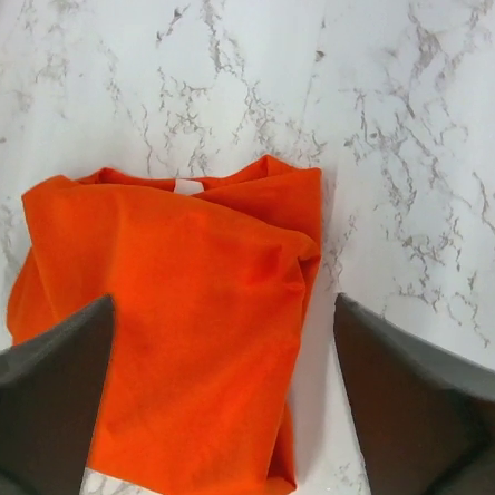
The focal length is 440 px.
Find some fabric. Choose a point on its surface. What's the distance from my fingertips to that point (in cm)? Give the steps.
Where the fingertips would meet: at (223, 309), depth: about 14.9 cm
Fabric: at (175, 314), depth: about 27.3 cm
Ahead = object depth - fingertip depth = 27.3 - 14.9 = 12.4 cm
Right of the fingertips: about -3.1 cm
Down from the fingertips: about 2.1 cm
Straight-line distance = sqrt(ahead^2 + right^2 + down^2) = sqrt(12.4^2 + (-3.1)^2 + 2.1^2) = 13.0 cm
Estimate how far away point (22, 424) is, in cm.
8.2
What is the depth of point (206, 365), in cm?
25.3
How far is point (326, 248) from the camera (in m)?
0.276
